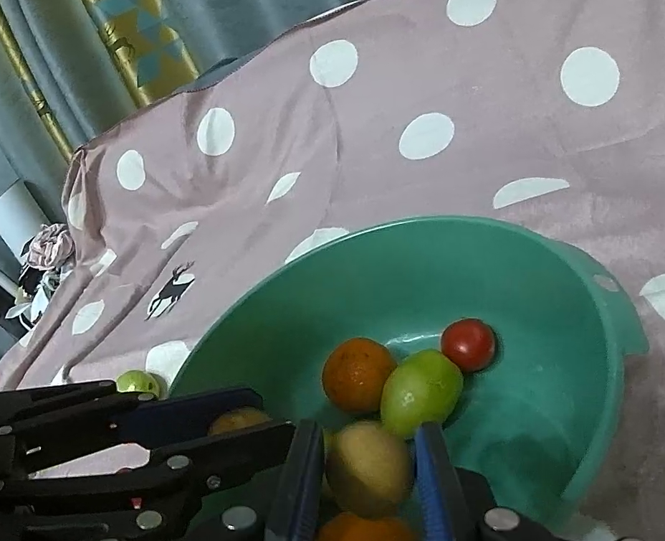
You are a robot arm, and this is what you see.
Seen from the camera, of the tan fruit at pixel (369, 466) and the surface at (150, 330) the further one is the surface at (150, 330).
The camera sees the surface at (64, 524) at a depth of 82 mm.
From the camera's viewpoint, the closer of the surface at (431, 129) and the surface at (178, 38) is the surface at (431, 129).
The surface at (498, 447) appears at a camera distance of 188 mm.
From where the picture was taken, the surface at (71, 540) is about 80 mm away.
